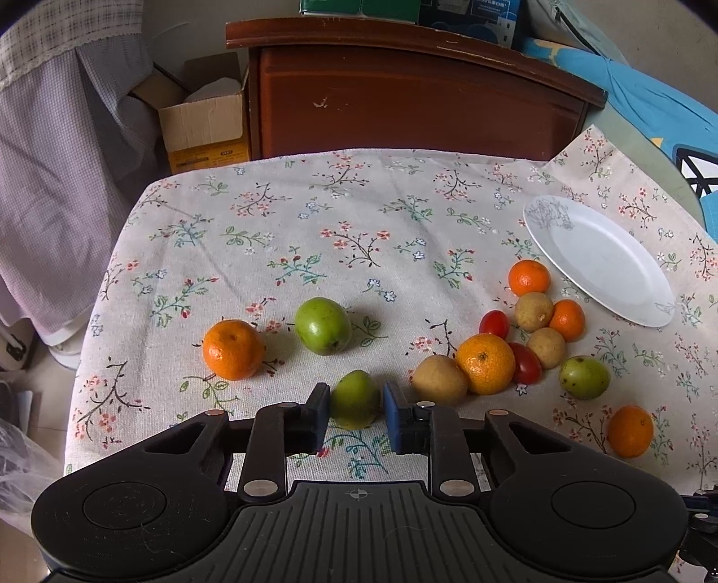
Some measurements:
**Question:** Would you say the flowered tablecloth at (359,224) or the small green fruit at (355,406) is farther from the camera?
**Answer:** the flowered tablecloth

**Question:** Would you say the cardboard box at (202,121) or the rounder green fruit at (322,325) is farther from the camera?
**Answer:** the cardboard box

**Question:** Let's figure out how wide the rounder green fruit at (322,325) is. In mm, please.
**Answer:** approx. 29 millimeters

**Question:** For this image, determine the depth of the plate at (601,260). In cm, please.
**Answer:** approx. 28.7 centimeters

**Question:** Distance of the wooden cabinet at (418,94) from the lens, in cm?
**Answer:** approx. 31.5 centimeters

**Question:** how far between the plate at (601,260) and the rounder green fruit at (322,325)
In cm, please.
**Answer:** approx. 30.5 centimeters

